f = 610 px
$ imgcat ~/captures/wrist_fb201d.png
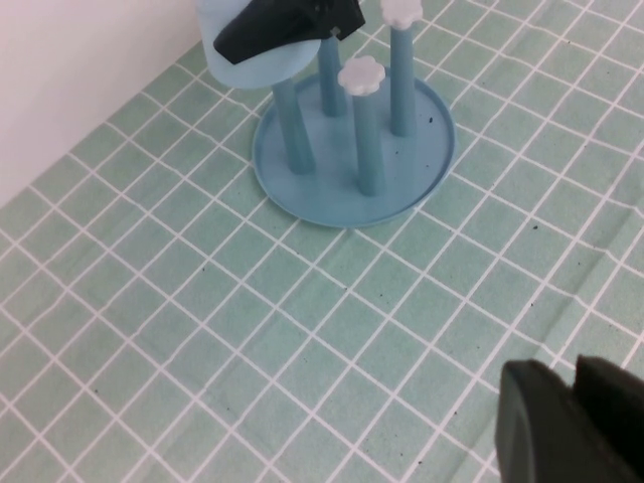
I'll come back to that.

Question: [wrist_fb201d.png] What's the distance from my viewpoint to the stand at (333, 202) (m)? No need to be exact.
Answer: 0.53 m

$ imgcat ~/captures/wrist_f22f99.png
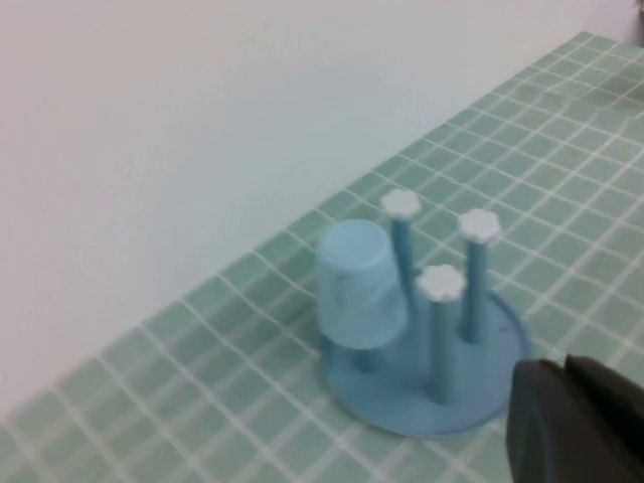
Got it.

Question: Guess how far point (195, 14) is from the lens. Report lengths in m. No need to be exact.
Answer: 0.48 m

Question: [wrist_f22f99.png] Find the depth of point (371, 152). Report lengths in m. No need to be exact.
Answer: 0.73 m

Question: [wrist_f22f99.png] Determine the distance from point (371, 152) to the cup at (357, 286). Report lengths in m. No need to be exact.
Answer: 0.31 m

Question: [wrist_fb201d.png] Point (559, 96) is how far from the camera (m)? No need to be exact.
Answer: 0.56 m

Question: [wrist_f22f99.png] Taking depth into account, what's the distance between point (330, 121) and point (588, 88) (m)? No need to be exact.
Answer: 0.41 m

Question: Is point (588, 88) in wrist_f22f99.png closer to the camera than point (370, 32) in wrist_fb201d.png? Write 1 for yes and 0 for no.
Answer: 0

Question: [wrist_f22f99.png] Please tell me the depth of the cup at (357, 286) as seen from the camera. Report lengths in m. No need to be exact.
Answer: 0.46 m

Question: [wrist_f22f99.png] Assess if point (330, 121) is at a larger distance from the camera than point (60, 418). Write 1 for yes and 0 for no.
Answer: 1

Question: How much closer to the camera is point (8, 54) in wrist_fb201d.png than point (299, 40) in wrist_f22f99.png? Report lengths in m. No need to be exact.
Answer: 0.08 m

